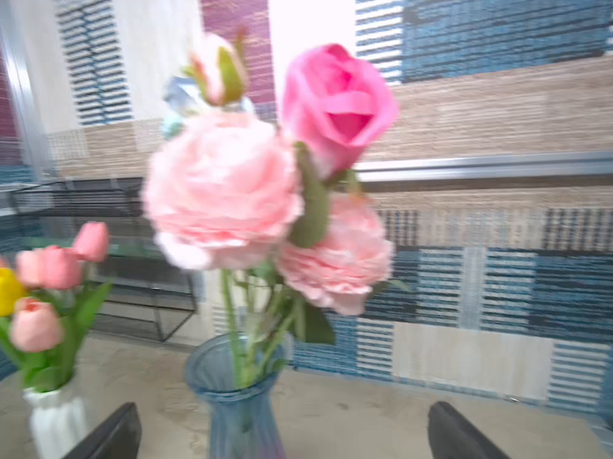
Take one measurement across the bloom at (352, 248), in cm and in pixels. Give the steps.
Physical size ≈ 6.2 cm
Opposite edges: (304, 296), (380, 221)
Apparent size = √((380 − 304)² + (296 − 221)²) = 107 px
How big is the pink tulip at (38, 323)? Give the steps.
Physical size ≈ 4.2 cm
Opposite edges: (32, 352), (43, 302)
Apparent size = √((43 − 32)² + (352 − 302)²) = 51 px
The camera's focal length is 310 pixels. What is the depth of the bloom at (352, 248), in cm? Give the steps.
Depth = focal length × physical size / apparent size = 310 × 6.2 / 107 = 18.0 cm
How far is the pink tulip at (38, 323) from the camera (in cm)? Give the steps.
Depth = focal length × physical size / apparent size = 310 × 4.2 / 51 = 25.5 cm
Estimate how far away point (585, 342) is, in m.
0.508
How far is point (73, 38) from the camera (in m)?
0.675
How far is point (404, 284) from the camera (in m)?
0.590
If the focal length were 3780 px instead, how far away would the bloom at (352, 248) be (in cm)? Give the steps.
Depth = focal length × physical size / apparent size = 3780 × 6.2 / 107 = 219.0 cm
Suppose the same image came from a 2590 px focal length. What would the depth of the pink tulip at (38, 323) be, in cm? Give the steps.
Depth = focal length × physical size / apparent size = 2590 × 4.2 / 51 = 213.3 cm
